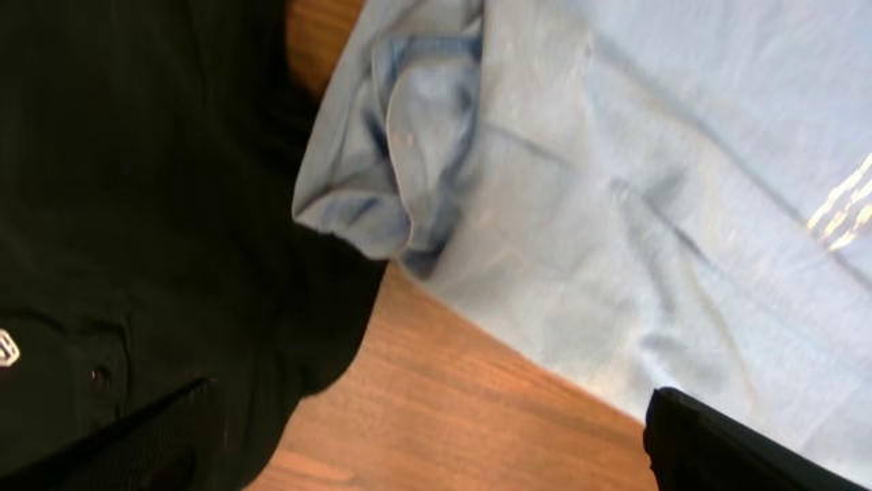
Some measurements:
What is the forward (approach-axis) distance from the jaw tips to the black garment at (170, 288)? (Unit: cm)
Roughly 11.6 cm.

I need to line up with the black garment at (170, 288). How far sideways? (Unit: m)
0.132 m left.

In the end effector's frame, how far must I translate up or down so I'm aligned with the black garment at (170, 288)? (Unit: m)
0.043 m down.

